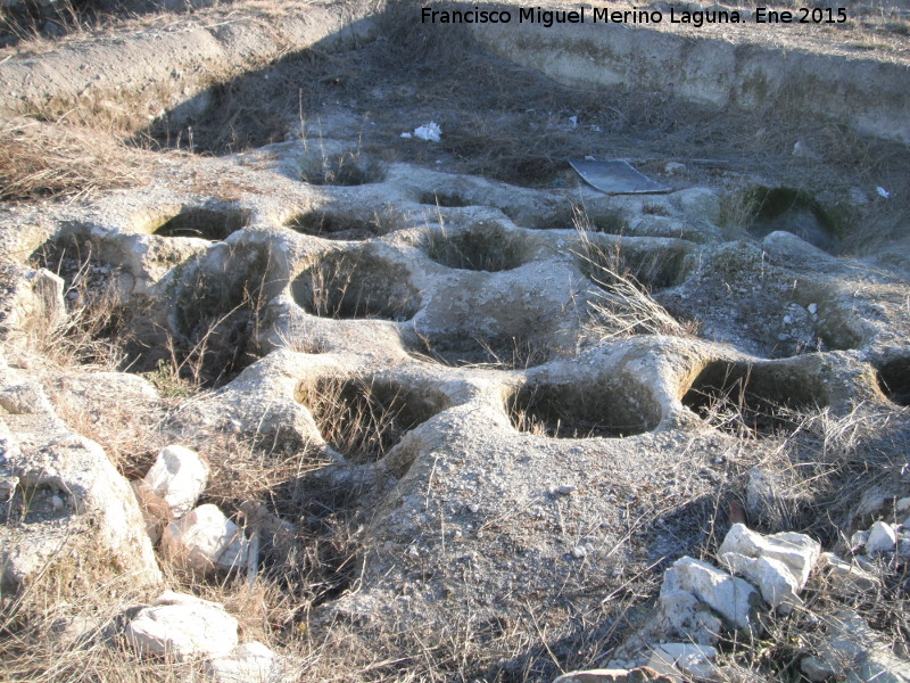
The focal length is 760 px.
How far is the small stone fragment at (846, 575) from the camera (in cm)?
248.2
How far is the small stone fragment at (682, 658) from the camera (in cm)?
228.9
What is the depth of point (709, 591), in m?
2.46
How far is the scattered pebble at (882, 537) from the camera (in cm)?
260.4
